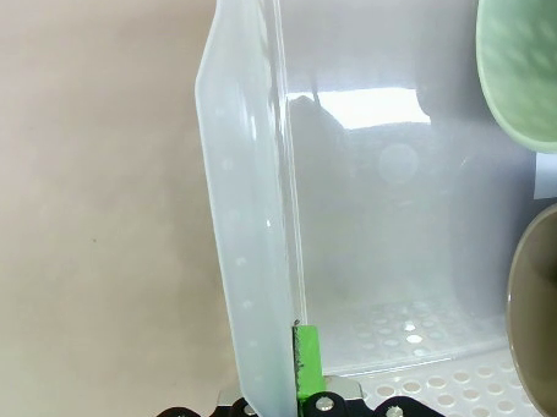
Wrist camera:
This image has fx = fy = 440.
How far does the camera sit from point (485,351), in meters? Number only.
0.200
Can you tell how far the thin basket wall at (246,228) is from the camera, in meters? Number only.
0.085
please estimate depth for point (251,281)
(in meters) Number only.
0.087
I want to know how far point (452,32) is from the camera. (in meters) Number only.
0.161
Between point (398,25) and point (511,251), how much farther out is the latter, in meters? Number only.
0.029
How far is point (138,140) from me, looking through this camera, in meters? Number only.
0.158
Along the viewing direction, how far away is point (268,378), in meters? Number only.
0.093
